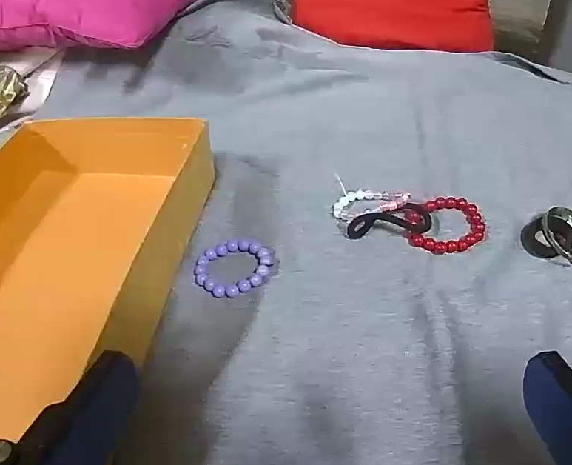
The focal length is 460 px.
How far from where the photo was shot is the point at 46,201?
0.388m

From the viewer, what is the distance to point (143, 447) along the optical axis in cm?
22.6

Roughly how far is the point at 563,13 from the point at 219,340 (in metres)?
1.122

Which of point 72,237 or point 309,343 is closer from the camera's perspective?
point 309,343

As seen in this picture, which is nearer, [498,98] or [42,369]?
[42,369]

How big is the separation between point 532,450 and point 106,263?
31.5 centimetres

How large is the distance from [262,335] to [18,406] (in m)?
0.169

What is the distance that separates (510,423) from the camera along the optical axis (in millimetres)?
222

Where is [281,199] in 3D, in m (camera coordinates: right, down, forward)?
(-0.004, -0.027, 0.381)

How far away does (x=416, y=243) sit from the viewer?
0.332m

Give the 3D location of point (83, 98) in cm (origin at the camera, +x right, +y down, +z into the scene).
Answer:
(-27.8, -18.0, 55.7)

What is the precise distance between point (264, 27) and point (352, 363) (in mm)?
544

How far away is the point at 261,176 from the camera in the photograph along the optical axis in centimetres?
40.5

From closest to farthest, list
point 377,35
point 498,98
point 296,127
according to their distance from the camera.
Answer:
point 296,127 < point 498,98 < point 377,35

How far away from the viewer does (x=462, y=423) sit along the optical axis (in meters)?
0.226

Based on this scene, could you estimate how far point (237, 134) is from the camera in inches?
18.51

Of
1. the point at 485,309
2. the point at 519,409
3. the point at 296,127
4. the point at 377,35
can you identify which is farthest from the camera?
the point at 377,35

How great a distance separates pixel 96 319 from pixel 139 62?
0.418m

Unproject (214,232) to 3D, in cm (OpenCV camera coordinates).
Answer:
(-5.7, 0.0, 35.8)

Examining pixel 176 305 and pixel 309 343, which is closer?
pixel 309 343

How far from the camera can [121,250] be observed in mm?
339

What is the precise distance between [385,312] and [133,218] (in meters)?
0.216

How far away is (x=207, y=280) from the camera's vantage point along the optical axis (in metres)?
0.321
